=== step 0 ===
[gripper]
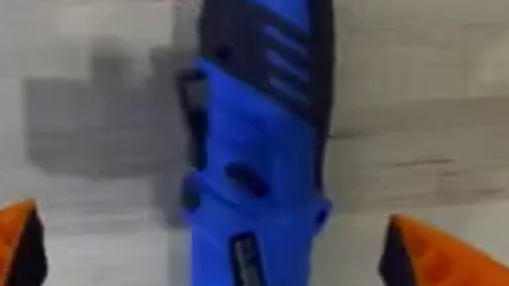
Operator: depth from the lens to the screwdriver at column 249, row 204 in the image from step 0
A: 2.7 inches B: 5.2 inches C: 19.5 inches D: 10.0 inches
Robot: D
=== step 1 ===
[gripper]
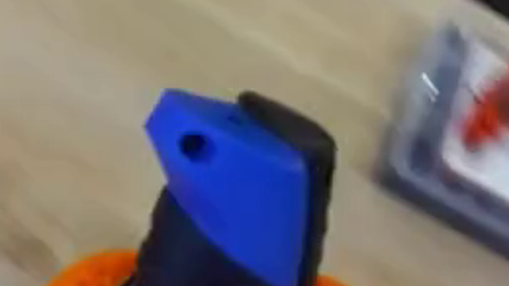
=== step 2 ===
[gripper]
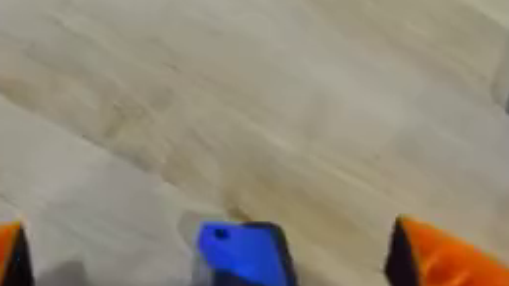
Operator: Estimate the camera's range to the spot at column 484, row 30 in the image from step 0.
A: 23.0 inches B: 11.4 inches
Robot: B
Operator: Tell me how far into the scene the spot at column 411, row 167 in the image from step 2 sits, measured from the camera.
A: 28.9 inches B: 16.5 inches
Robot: B
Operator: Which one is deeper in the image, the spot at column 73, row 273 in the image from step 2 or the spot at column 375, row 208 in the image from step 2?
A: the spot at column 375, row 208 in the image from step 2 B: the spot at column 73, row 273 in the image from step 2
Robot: A
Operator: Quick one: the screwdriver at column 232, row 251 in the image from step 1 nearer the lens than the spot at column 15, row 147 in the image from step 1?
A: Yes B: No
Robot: A
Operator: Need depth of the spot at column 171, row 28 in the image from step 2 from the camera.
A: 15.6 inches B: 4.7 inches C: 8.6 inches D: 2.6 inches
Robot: A
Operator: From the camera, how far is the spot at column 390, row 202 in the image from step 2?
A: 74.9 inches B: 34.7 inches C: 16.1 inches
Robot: C
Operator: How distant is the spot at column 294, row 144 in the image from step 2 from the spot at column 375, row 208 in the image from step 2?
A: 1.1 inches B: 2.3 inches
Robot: B
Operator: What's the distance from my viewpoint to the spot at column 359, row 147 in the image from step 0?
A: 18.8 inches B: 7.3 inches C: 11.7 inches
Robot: C
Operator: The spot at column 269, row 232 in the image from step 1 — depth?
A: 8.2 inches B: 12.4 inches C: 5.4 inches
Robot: C
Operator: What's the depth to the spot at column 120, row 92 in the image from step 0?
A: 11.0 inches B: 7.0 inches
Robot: A
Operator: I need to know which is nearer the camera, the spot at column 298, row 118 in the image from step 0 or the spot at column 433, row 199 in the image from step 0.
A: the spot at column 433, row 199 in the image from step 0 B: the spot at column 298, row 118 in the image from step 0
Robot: B
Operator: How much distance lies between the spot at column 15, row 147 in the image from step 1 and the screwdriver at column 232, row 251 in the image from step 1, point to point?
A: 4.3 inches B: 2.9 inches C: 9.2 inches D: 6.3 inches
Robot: C
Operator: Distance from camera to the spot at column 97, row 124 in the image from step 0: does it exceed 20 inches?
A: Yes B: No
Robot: B
